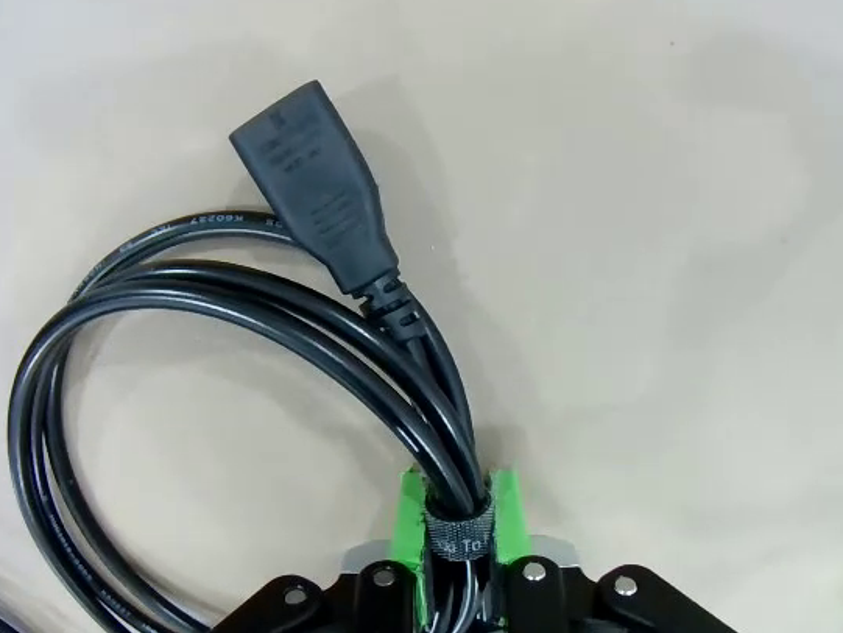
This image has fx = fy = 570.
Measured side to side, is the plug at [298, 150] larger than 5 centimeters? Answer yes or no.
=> no
